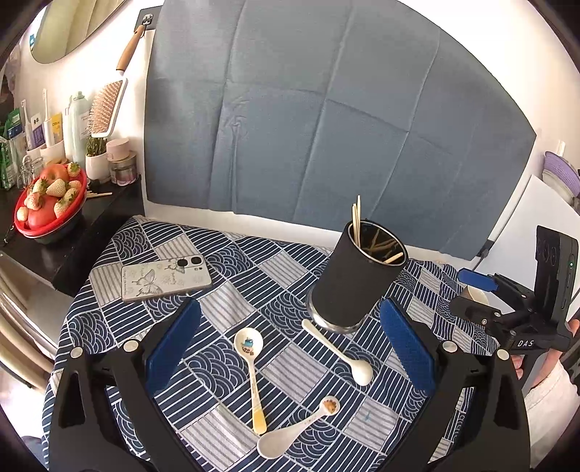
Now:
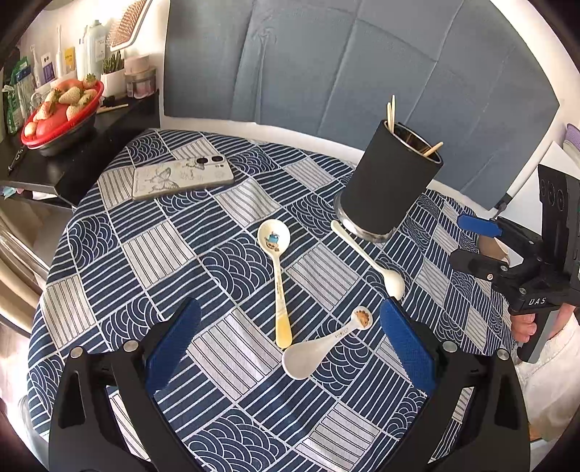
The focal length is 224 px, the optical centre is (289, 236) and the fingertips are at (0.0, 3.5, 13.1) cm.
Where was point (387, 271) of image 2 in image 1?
[356, 361]
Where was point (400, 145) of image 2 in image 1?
[361, 256]
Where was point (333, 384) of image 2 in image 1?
[304, 459]
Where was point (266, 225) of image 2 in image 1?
[242, 332]
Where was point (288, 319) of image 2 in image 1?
[262, 412]
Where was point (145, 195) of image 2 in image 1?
[133, 298]
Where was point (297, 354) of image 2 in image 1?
[270, 439]
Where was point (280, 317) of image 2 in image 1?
[256, 411]
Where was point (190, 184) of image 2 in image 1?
[172, 289]
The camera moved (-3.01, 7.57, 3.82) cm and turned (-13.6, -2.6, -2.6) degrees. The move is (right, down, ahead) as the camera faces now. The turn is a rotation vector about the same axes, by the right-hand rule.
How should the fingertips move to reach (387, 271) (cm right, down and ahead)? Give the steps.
In image 1: (356, 361)
Lens distortion: large, but it mostly cancels out here
With the camera's turn undone = (356, 361) rotated by (13.6, 2.6, 2.6) degrees = (356, 302)
Disparity in x = 356 - 387 = -31 px
Pixels from centre = 356 - 289 = 67 px
Depth = (focal length * move right - pixels from centre * move ahead) / disparity = (224 * (-3.01) - 67 * 3.82) / (-31) = (-674.24 - 255.94) / (-31) = -930.18 / (-31) = 30.0 cm
Right of the camera ~ 14.3 cm
Down from the camera ~ 5.1 cm
From the fingertips = (right, down, depth) - fingertips = (14.3, 5.1, 30.0) - (0.0, 3.5, 13.1) = (14.3, 1.6, 16.9) cm
If I closed now, would that point be between the fingertips? no
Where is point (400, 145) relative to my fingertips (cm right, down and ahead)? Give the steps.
In image 1: (361, 256)
Lens distortion: too large to triangulate
Estimated depth ~ 23.1 cm
Right of the camera ~ 13.4 cm
Down from the camera ~ -11.0 cm
From the fingertips = (right, down, depth) - fingertips = (13.4, -11.0, 23.1) - (0.0, 3.5, 13.1) = (13.4, -14.5, 10.0) cm
If I closed now, would that point be between the fingertips? no
